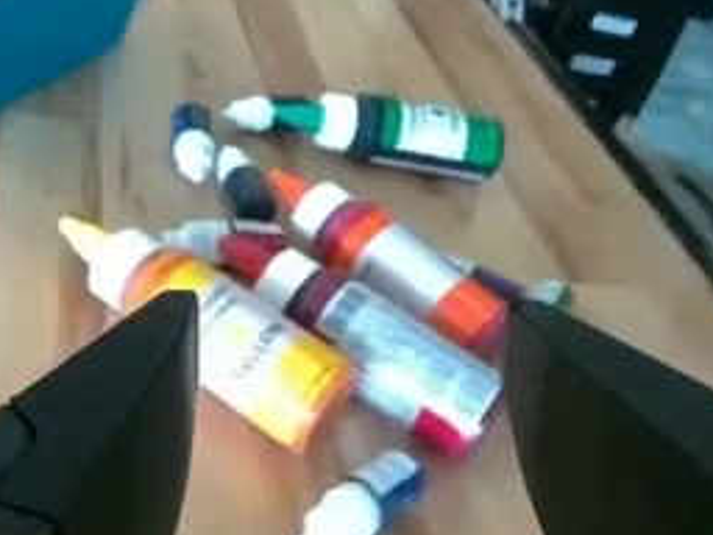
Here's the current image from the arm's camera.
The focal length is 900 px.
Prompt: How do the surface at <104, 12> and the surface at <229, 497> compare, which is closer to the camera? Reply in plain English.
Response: The surface at <229, 497> is nearer the lens.

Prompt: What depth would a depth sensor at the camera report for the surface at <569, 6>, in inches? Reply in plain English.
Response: Roughly 34 inches.

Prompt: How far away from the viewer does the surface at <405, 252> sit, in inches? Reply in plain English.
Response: Estimated at 15 inches.

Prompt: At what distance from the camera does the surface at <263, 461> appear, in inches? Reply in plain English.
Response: It's 12 inches away.

